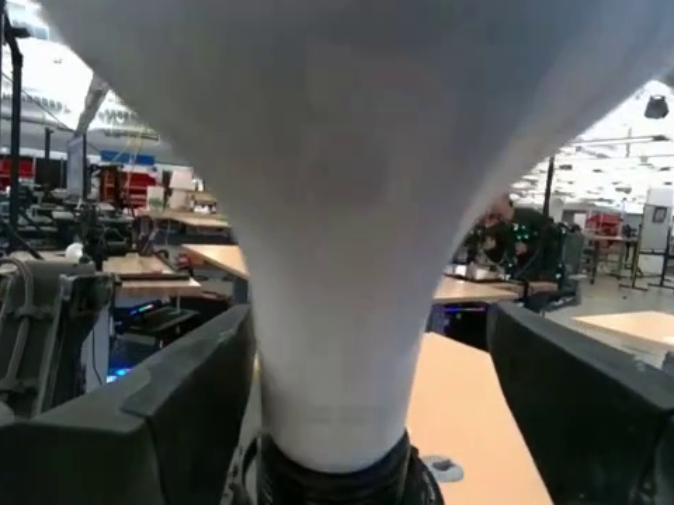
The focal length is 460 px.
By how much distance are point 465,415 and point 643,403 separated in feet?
3.15

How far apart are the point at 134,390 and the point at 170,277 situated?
203.3 centimetres

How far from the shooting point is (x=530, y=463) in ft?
2.55

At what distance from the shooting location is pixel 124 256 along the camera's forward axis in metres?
2.33

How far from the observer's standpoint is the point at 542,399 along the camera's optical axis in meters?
0.08

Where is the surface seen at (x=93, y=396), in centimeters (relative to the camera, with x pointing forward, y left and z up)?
(6.2, 3.4, -2.0)

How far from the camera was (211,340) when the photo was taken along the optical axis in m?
0.08

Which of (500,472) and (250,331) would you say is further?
(500,472)

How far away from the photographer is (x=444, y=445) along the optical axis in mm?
814

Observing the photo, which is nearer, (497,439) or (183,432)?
(183,432)

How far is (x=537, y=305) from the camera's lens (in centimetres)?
314.8

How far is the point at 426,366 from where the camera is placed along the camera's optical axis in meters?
1.22

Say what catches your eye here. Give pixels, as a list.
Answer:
- dark socket (332, 479)
- person (528, 243)
- lightbulb (357, 211)

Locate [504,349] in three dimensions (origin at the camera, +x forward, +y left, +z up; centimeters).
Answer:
(9.7, -3.6, -2.1)

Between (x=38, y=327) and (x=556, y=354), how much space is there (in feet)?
1.20

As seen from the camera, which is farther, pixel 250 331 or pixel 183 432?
pixel 250 331

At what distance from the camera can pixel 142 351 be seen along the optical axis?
214.2cm

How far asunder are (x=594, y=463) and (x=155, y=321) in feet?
8.00
